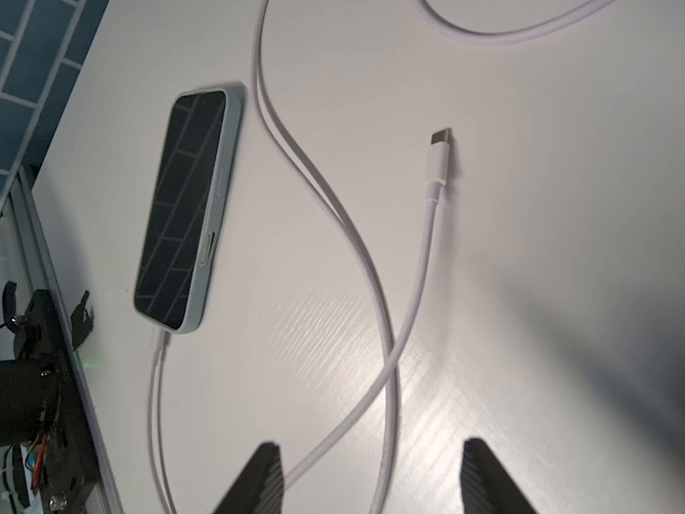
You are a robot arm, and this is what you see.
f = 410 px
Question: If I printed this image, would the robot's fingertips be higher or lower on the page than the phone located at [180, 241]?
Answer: Lower.

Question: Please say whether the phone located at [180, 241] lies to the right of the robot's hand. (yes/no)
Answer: No.

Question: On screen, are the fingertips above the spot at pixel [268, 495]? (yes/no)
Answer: Yes.

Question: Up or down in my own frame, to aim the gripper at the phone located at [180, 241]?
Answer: Down.

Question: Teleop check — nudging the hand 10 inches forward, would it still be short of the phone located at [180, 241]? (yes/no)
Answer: No.

